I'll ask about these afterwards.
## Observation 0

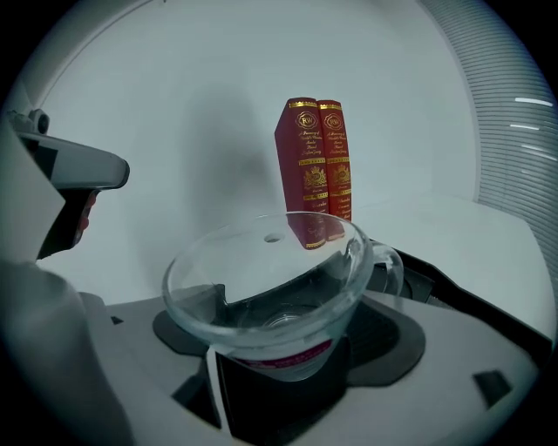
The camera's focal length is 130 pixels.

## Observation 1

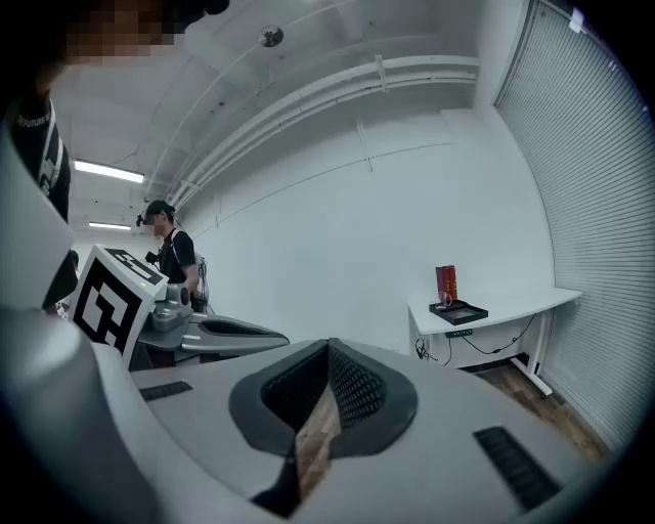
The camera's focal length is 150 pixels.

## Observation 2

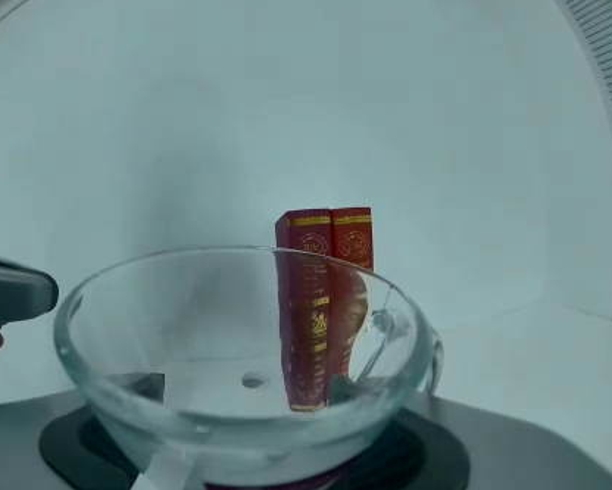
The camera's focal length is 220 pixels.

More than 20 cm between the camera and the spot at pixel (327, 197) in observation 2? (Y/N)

Y

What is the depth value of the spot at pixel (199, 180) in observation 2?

Around 37.2 cm.

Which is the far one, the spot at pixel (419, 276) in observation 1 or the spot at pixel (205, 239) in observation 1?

That would be the spot at pixel (205, 239) in observation 1.

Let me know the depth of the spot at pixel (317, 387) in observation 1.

8.5 cm.

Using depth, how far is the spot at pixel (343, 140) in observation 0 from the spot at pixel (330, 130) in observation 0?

About 3.0 cm, straight-line.

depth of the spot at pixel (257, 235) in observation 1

I'd estimate 181.9 cm.

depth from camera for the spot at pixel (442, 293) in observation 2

It's 49.3 cm away.

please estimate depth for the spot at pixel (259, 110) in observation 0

Its depth is about 29.2 cm.

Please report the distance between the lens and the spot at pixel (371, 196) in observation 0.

The spot at pixel (371, 196) in observation 0 sits about 43.4 cm away.

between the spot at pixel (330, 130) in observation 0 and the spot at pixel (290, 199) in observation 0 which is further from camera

Farther: the spot at pixel (290, 199) in observation 0

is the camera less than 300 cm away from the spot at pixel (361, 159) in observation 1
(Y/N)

Y

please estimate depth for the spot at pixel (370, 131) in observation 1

Maybe 131.7 cm.

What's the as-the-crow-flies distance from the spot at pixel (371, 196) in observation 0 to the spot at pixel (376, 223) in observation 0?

About 12.3 cm apart.

